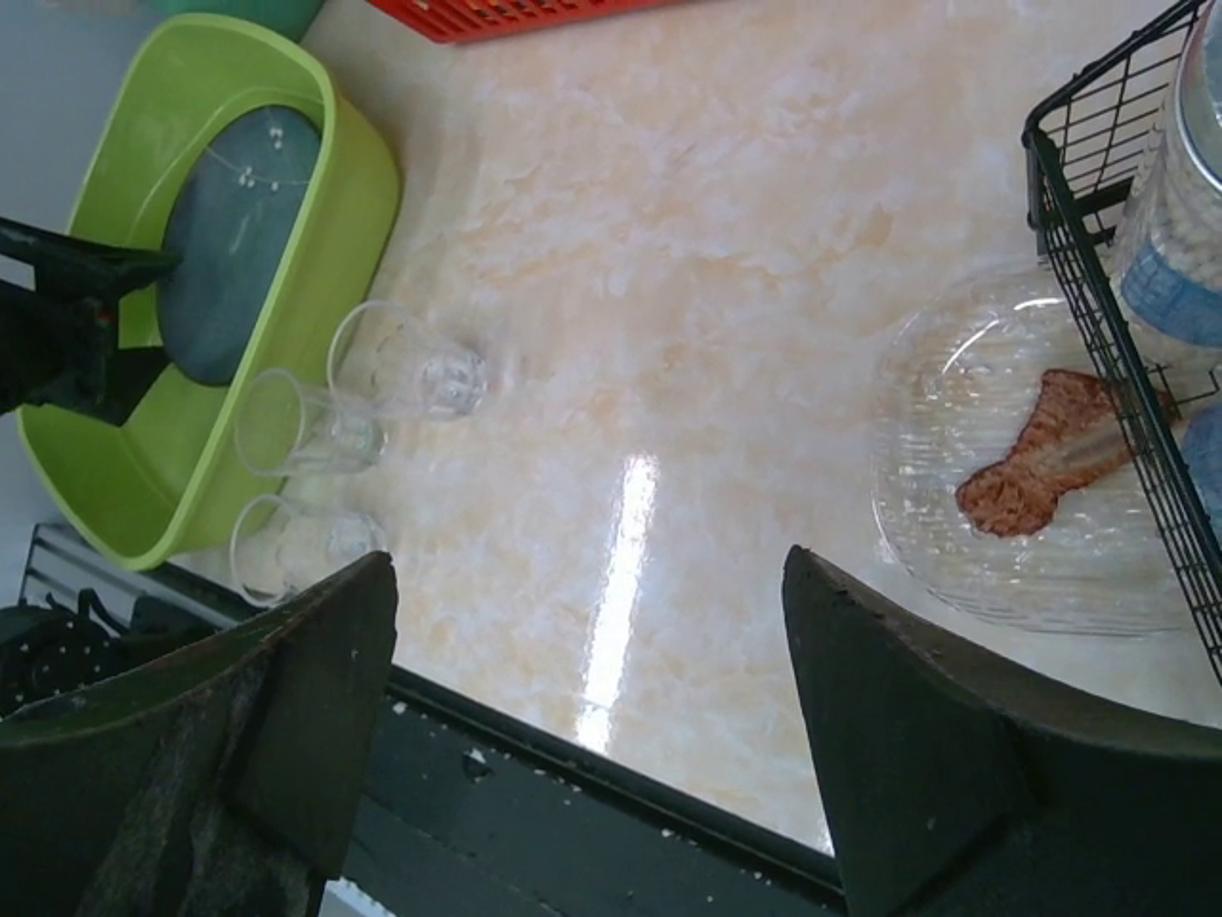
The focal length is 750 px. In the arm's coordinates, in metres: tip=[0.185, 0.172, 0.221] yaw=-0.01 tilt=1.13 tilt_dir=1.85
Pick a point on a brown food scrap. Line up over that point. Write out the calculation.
Brown food scrap: pixel (1072, 444)
Spot straight below the gripper: (845, 583)
Error right in the picture ≈ 0.090 m
Error up in the picture ≈ 0.051 m
Picture right, in the arm's axes = (cos(yaw), sin(yaw)) = (cos(-0.01), sin(-0.01)) = (1.000, -0.010)
Picture up, in the arm's axes = (-sin(yaw), cos(yaw)) = (0.010, 1.000)
Move = error right × picture right + error up × picture up = 0.090 × (1.000, -0.010) + 0.051 × (0.010, 1.000) = (0.091, 0.050) m
Target = tip + move = (0.185, 0.172) + (0.091, 0.050) = (0.276, 0.222) m
Length of the move = √(0.091² + 0.050²) = 0.104 m
Lined up before moving (within 0.02 m)? 0.104 ≥ 0.02, so no
